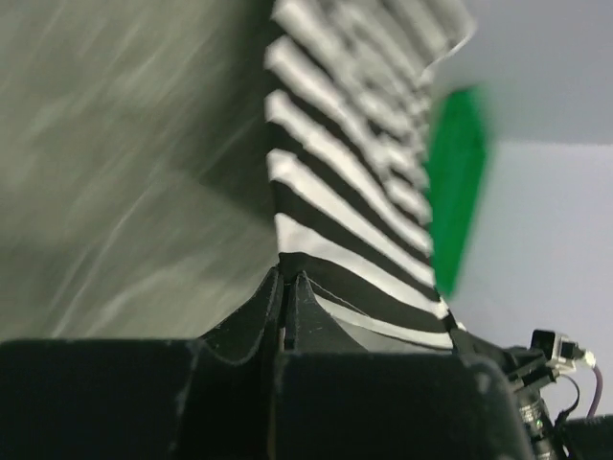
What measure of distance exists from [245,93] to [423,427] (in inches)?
14.52

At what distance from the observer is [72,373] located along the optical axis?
32 millimetres

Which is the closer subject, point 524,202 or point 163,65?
point 163,65

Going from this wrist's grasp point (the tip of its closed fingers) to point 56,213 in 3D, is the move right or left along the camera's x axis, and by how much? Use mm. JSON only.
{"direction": "left", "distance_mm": 158}

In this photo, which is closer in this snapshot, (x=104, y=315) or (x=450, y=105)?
(x=104, y=315)

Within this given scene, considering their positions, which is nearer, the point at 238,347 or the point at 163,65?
the point at 238,347

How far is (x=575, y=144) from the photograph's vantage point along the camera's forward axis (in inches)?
29.94

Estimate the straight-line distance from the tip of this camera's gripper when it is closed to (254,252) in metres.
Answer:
0.256

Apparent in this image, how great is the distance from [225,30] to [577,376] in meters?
0.824

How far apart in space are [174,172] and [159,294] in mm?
103

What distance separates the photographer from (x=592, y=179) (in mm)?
749

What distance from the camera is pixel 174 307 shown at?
1.080 ft

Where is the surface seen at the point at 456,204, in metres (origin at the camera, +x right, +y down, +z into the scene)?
(0.347, -0.064, 0.857)

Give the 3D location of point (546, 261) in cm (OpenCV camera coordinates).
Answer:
(49.7, 5.9, 76.4)

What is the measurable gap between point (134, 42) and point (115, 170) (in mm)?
93

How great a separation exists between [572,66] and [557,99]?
0.303 ft

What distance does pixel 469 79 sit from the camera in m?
0.630

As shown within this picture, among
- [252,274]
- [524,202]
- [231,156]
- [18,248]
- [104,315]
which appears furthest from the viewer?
[524,202]

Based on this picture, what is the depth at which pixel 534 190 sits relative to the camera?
0.803 metres

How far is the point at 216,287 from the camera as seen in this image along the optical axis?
365mm

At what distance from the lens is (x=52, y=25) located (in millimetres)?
228

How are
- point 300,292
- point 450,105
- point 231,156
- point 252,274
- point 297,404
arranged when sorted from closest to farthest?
point 297,404 → point 300,292 → point 231,156 → point 252,274 → point 450,105

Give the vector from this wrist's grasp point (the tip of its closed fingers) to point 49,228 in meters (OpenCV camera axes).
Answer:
(-0.161, -0.020, 0.093)

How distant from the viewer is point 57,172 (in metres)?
0.242

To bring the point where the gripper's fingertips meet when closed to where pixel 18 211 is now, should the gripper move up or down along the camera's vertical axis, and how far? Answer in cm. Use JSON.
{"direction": "up", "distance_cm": 3.1}

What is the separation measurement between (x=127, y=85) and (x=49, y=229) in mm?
115

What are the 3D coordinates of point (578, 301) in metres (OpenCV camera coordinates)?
(0.531, 0.134, 0.721)
